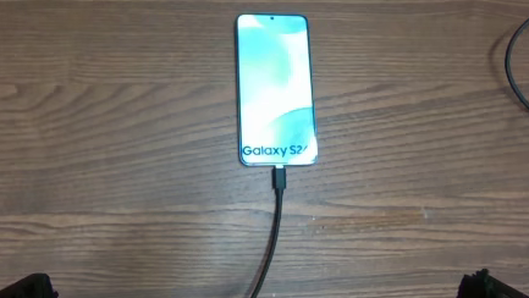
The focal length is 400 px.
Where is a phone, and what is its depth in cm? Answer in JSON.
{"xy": [277, 127], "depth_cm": 38.7}
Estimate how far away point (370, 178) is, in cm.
39.7
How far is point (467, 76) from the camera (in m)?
0.434
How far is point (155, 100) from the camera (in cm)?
38.7
